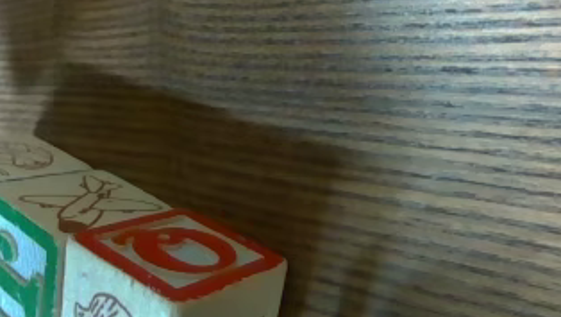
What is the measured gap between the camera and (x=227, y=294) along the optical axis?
95mm

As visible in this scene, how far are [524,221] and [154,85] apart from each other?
0.082 metres

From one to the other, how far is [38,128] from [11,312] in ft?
0.204

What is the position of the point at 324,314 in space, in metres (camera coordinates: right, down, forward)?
(0.008, 0.029, 0.109)

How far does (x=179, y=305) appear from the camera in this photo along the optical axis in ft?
0.286

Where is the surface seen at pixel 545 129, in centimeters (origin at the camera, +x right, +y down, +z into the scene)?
(3.8, -0.4, 8.2)

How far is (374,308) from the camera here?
0.334 ft

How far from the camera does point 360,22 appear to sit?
0.321ft

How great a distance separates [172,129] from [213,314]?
4.8cm

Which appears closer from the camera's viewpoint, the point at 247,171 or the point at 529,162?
the point at 529,162

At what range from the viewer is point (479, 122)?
3.46 inches

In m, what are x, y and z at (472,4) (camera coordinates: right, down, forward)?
(0.028, -0.023, 0.087)

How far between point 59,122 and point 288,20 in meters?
0.077

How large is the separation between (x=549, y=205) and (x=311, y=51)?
47 mm

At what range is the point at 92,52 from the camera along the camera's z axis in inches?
5.58

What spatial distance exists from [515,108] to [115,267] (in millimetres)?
66

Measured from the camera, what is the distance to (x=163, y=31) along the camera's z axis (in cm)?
12.6

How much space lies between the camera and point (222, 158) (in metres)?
0.120

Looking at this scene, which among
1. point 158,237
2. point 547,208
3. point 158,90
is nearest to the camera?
point 547,208

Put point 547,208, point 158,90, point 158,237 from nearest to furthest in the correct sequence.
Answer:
point 547,208, point 158,237, point 158,90

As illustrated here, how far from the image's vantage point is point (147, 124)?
0.434 feet

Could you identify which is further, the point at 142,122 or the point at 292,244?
the point at 142,122

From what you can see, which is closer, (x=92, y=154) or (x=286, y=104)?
(x=286, y=104)
